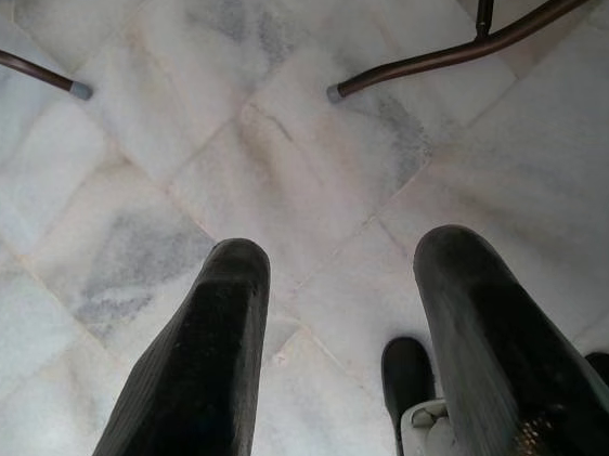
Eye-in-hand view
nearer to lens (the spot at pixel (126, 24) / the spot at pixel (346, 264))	spot at pixel (346, 264)
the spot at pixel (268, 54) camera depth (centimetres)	71.9
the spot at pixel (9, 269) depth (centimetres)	73.1
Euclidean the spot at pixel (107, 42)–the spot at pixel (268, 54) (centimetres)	28.6
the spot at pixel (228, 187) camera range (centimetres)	69.5
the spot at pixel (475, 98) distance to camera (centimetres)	65.9
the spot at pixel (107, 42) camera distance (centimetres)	76.8
